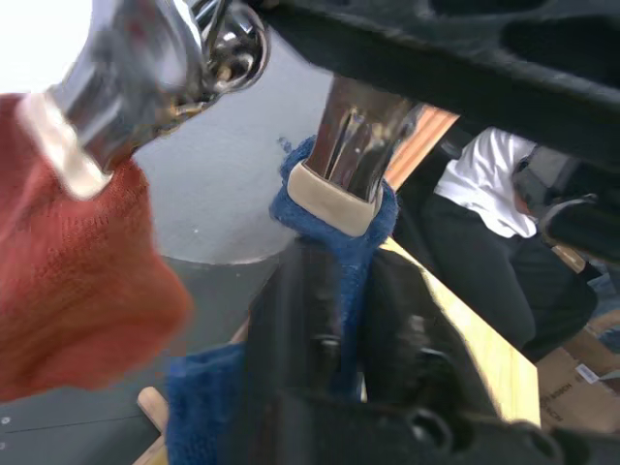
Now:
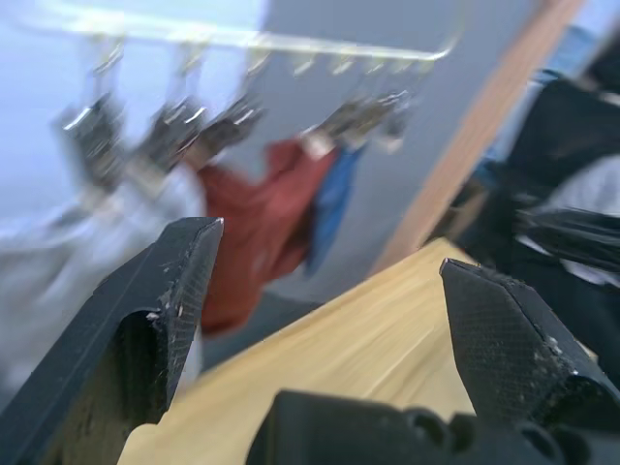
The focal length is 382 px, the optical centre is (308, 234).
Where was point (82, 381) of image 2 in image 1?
on the gripper
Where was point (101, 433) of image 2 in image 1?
on the gripper
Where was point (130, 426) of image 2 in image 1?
on the gripper
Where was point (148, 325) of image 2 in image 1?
on the gripper
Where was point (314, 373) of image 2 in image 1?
out of view
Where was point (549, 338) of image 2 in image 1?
on the gripper
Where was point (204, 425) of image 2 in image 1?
out of view
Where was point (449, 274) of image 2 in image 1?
on the gripper
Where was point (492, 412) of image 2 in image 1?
on the gripper
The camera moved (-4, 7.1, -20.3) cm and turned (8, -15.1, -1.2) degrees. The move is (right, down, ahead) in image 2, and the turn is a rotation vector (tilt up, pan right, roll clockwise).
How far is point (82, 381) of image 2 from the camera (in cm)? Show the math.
In image 1: it moves with the camera, so can't triangulate
Depth by eye ~ 5.6 cm
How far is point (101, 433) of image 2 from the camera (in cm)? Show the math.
In image 1: it moves with the camera, so can't triangulate
Depth by eye ~ 6.1 cm
